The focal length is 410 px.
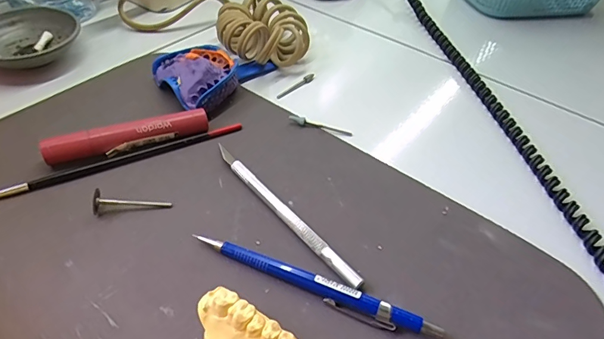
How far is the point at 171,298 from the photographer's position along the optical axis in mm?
213

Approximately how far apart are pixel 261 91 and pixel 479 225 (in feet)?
0.647

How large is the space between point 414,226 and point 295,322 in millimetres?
95

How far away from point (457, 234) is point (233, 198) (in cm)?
13.9

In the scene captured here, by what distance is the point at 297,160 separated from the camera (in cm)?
28.8

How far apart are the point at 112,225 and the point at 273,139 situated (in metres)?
0.121

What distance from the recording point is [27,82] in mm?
343

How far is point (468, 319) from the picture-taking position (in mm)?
214

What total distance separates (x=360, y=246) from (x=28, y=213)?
0.197m

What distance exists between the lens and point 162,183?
267 mm

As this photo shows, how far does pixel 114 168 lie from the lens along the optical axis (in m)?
0.273

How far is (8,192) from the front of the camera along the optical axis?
9.88 inches

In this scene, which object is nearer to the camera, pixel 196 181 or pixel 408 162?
pixel 196 181

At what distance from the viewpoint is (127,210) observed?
0.826 feet

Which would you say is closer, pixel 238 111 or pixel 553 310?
pixel 553 310

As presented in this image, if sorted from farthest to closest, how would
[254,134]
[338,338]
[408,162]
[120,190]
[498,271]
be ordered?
[408,162]
[254,134]
[120,190]
[498,271]
[338,338]

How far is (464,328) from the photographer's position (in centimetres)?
21.0

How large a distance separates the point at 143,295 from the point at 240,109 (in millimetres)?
164

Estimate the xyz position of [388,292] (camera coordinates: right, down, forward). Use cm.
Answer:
(4.6, 6.6, 22.2)

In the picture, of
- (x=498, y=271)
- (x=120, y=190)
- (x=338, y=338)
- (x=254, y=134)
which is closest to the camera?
(x=338, y=338)

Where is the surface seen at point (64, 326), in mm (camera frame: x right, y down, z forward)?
(-115, 76, 200)

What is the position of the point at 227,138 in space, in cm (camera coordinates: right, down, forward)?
(-5.4, -2.3, 29.9)

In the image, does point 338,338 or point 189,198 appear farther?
point 189,198
